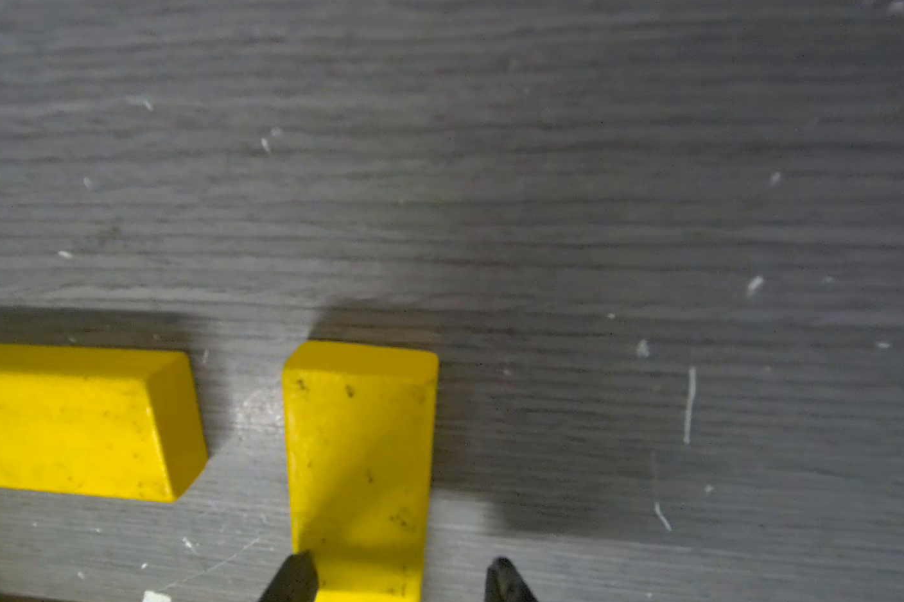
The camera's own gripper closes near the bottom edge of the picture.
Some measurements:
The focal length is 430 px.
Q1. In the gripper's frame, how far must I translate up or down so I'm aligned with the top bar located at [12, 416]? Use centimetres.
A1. Up by 3.1 cm.

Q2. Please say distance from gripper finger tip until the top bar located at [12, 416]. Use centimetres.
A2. Approximately 9.4 cm.

